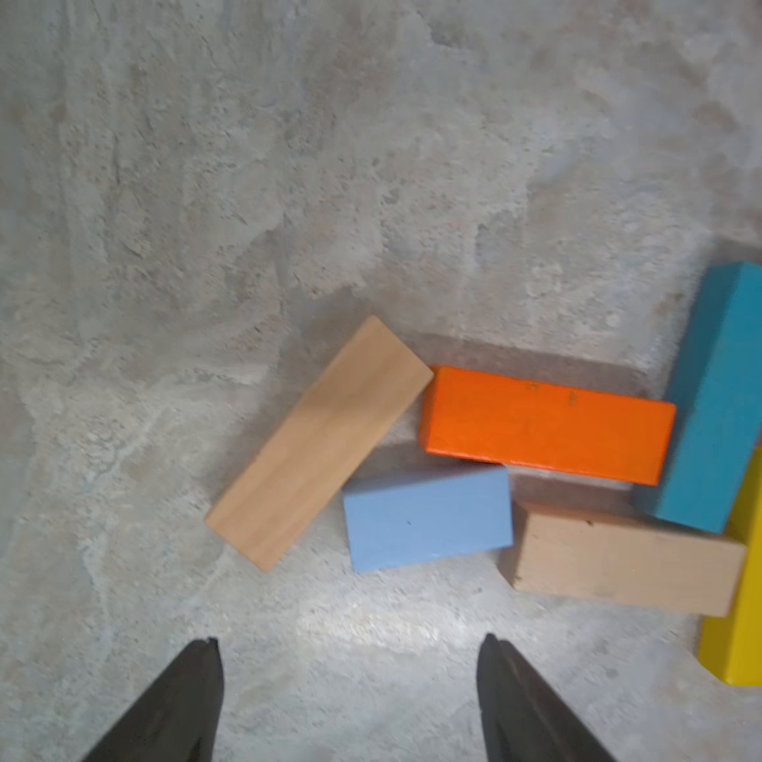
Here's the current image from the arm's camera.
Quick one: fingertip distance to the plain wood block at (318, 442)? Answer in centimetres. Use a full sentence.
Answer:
The separation between the fingertips and the plain wood block at (318, 442) measures 6.6 cm.
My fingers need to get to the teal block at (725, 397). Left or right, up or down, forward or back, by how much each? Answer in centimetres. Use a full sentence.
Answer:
The hand-frame displacement from the fingertips to the teal block at (725, 397) is 13.4 cm to the right, 2.1 cm up and 7.9 cm forward.
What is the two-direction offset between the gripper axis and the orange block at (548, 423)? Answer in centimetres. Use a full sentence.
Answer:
The sideways and vertical offset from the gripper's axis to the orange block at (548, 423) is 6.9 cm to the right and 1.5 cm up.
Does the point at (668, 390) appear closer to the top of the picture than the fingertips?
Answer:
Yes.
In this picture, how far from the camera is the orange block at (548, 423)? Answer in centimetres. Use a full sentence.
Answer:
The camera depth at the orange block at (548, 423) is 15.3 cm.
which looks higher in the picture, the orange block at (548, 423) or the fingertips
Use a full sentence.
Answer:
The orange block at (548, 423) is higher in the picture.
